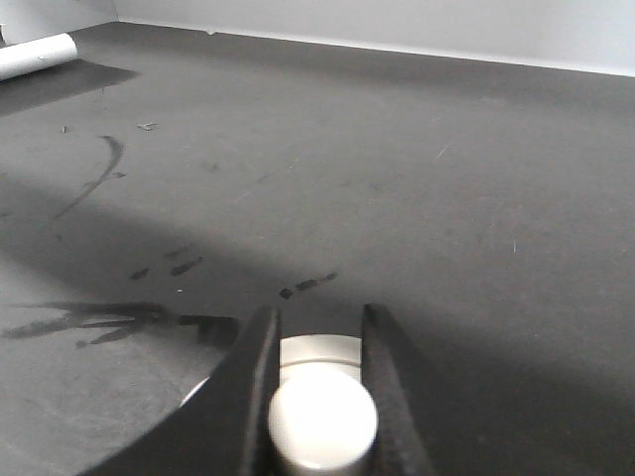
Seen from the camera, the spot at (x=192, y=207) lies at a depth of 37.1 cm.
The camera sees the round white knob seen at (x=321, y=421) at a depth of 8.6 cm.
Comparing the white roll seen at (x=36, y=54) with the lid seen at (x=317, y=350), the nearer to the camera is the lid.
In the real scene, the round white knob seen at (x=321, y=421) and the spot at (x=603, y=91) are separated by 59.9 cm, point to point.
